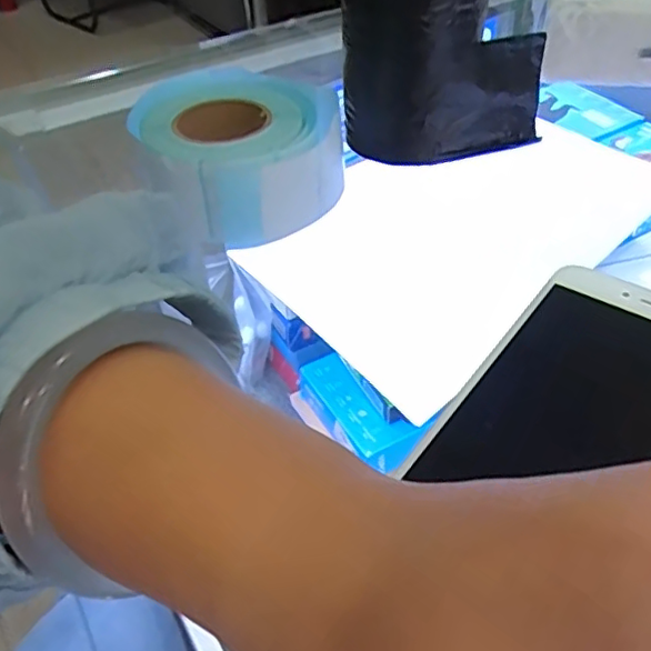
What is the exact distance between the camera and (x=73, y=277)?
0.554ft

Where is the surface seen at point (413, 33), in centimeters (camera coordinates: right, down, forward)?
(4.0, -13.3, 29.5)

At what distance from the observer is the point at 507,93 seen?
32.2 centimetres

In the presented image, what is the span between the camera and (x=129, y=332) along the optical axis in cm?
15.9

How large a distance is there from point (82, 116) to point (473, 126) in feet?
0.851

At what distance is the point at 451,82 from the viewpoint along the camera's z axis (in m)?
0.306

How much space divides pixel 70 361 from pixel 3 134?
31.1 centimetres

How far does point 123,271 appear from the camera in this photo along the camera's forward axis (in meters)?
0.180

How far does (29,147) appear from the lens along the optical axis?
39.7 centimetres

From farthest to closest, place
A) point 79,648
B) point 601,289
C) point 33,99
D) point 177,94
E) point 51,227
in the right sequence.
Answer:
point 79,648 > point 33,99 > point 177,94 > point 601,289 > point 51,227

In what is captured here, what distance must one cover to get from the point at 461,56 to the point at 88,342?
0.231 m

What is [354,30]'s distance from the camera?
0.306m

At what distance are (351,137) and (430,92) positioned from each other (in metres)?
0.053

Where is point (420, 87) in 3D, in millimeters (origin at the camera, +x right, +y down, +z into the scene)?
(45, -112, 305)

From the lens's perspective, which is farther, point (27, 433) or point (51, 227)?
point (51, 227)

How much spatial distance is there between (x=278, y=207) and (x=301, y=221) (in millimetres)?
18

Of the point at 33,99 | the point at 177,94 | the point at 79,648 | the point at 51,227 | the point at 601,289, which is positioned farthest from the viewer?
the point at 79,648

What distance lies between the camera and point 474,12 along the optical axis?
29.2 cm

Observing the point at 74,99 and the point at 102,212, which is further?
the point at 74,99

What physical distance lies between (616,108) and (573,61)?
0.923 ft

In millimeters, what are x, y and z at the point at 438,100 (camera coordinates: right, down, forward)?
(54, -107, 308)

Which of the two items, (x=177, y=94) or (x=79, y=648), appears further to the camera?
(x=79, y=648)

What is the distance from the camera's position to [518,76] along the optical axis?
319 millimetres
